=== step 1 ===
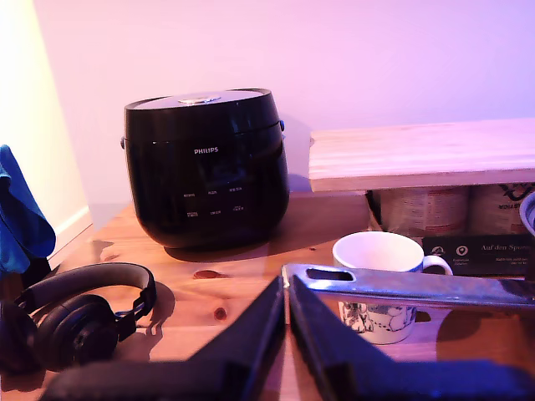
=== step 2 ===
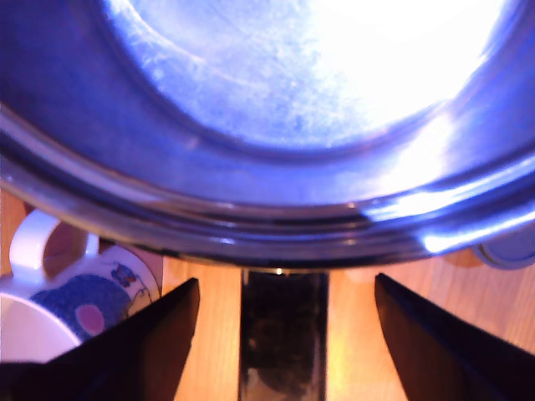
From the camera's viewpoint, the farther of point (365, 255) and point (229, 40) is point (229, 40).
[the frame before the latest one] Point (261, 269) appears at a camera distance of 48.1 cm.
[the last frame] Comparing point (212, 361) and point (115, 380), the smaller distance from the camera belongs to point (115, 380).
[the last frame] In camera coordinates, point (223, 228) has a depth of 9.5 cm.
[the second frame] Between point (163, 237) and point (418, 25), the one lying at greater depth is point (418, 25).
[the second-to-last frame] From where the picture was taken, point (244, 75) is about 66.4 cm away.
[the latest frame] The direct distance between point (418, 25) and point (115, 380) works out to 19.2 cm.
